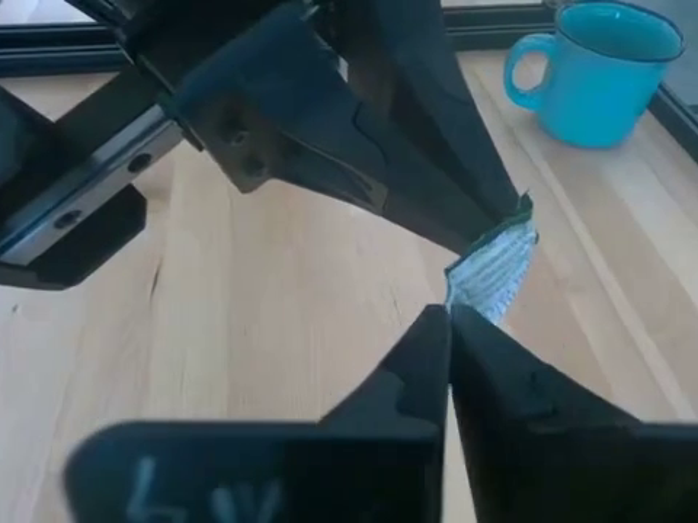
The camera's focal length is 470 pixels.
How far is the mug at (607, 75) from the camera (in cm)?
42.2
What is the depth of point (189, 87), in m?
0.10
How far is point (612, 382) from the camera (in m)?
0.30
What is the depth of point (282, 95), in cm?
10.3
